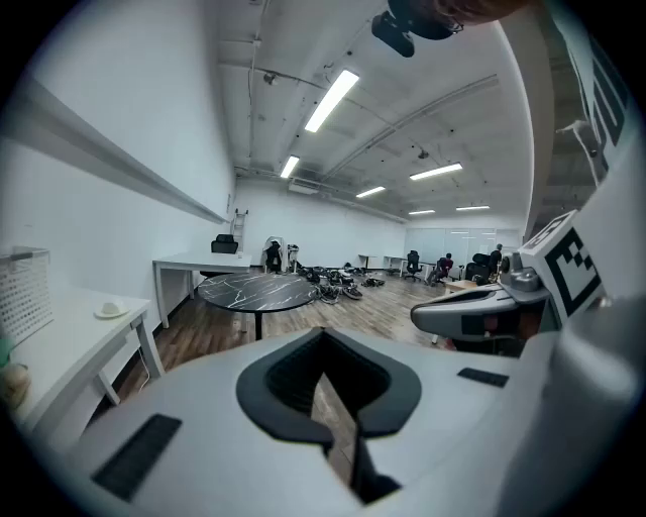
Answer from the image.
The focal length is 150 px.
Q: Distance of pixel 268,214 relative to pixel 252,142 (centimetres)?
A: 240
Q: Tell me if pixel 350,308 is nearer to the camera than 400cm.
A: yep
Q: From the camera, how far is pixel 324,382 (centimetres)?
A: 100
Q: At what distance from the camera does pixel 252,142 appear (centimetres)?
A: 296
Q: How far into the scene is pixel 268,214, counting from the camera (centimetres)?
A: 498
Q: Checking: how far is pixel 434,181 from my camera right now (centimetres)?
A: 430
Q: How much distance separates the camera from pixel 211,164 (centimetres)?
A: 197
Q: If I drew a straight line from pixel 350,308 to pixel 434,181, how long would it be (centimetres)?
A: 524
